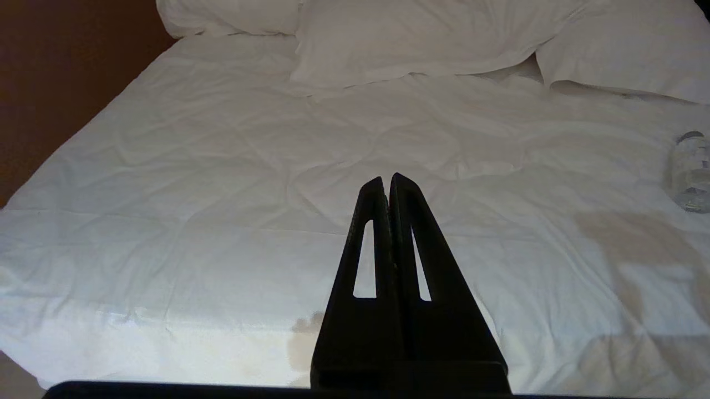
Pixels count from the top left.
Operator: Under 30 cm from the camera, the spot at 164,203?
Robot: No.
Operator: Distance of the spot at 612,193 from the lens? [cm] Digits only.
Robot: 60.4
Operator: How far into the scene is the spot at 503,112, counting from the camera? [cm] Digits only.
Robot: 79.2
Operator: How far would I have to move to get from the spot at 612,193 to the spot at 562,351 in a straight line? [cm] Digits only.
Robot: 30.4
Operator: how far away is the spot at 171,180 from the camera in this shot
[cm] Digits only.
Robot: 65.2
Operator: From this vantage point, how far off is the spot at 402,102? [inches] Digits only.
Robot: 32.9
